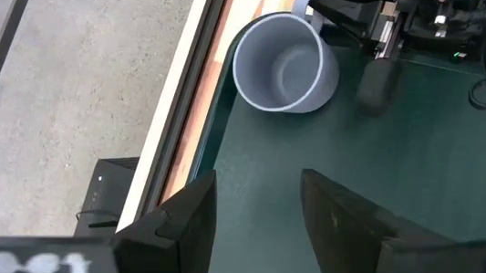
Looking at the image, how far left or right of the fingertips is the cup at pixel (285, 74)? 50 millimetres to the right
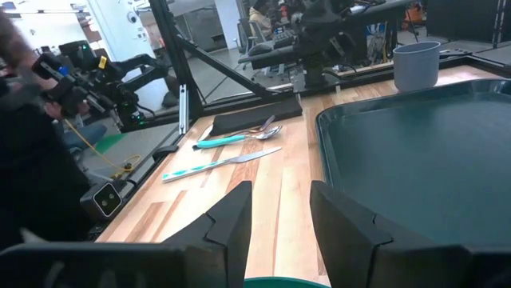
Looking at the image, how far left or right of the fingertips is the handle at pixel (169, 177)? 170 millimetres to the left
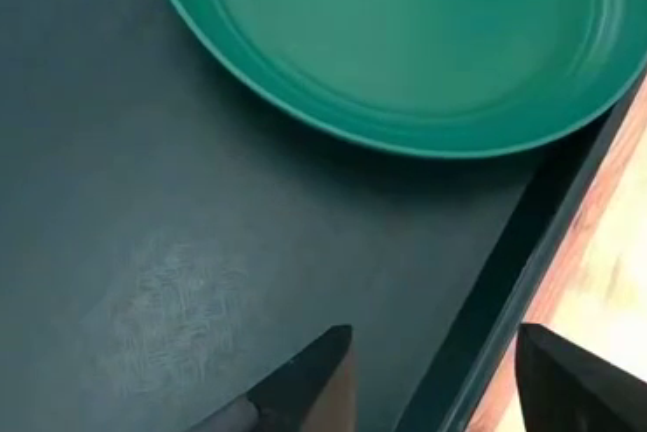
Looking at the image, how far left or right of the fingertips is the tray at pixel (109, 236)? 130 millimetres to the left
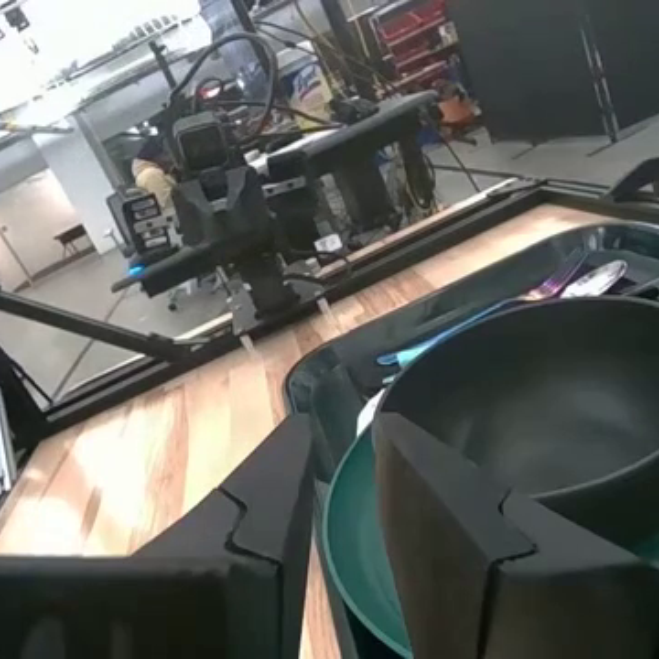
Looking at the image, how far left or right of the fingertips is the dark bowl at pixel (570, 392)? 144 millimetres to the right
